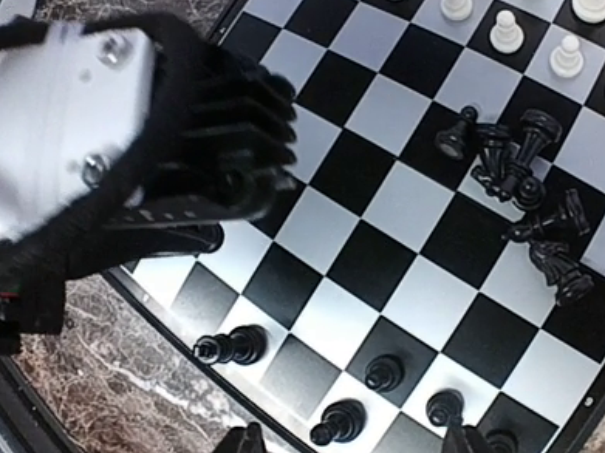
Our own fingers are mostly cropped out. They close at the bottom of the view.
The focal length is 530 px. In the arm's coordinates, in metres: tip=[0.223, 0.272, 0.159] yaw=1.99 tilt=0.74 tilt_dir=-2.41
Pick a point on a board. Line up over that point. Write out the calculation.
Board: at (384, 257)
Spot straight below the gripper: (436, 374)
Offset right in the image ≈ -0.022 m
Offset up in the image ≈ 0.053 m
Image right, in the arm's axes = (cos(yaw), sin(yaw)) = (cos(1.99), sin(1.99)) = (-0.407, 0.913)
Image up, in the arm's axes = (-sin(yaw), cos(yaw)) = (-0.913, -0.407)
Move = offset right × image right + offset up × image up = -0.022 × (-0.407, 0.913) + 0.053 × (-0.913, -0.407) = (-0.039, -0.042) m
Target = tip + move = (0.223, 0.272) + (-0.039, -0.042) = (0.184, 0.230) m
Distance to move = √((-0.039)² + (-0.042)²) = 0.057 m
Lined up before moving (within 0.02 m)? 0.057 ≥ 0.02, so no
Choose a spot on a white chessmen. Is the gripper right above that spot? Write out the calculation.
White chessmen: at (590, 2)
Spot straight below the gripper: (436, 374)
Offset right in the image ≈ 0.084 m
Offset up in the image ≈ 0.163 m
Image right, in the arm's axes = (cos(yaw), sin(yaw)) = (cos(1.99), sin(1.99)) = (-0.407, 0.913)
Image up, in the arm's axes = (-sin(yaw), cos(yaw)) = (-0.913, -0.407)
Move = offset right × image right + offset up × image up = 0.084 × (-0.407, 0.913) + 0.163 × (-0.913, -0.407) = (-0.183, 0.010) m
Target = tip + move = (0.223, 0.272) + (-0.183, 0.010) = (0.040, 0.282) m
Distance to move = √((-0.183)² + 0.010²) = 0.183 m
Lined up (within 0.02 m)? 0.183 ≥ 0.02, so no
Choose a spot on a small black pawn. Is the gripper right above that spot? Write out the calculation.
Small black pawn: at (243, 347)
Spot straight below the gripper: (436, 374)
Offset right in the image ≈ -0.087 m
Offset up in the image ≈ 0.011 m
Image right, in the arm's axes = (cos(yaw), sin(yaw)) = (cos(1.99), sin(1.99)) = (-0.407, 0.913)
Image up, in the arm's axes = (-sin(yaw), cos(yaw)) = (-0.913, -0.407)
Move = offset right × image right + offset up × image up = -0.087 × (-0.407, 0.913) + 0.011 × (-0.913, -0.407) = (0.025, -0.084) m
Target = tip + move = (0.223, 0.272) + (0.025, -0.084) = (0.248, 0.188) m
Distance to move = √(0.025² + (-0.084)²) = 0.088 m
Lined up (within 0.02 m)? 0.088 ≥ 0.02, so no
